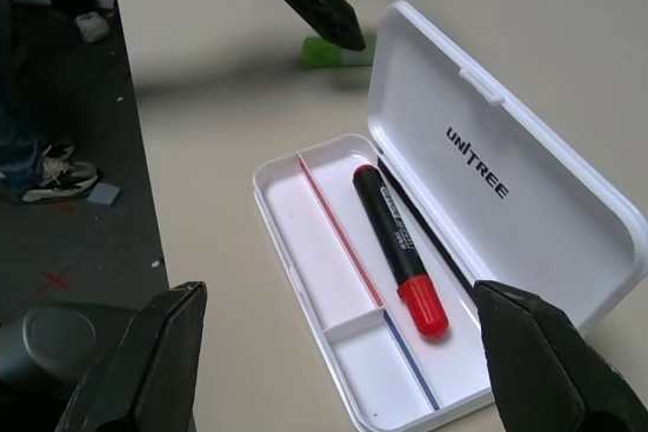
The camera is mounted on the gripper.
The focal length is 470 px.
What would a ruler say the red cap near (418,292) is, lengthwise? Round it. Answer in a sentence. I'd say 3 cm.
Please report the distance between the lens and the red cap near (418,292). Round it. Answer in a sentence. The camera is 24 cm from the red cap near (418,292).
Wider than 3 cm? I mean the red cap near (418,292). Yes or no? No.
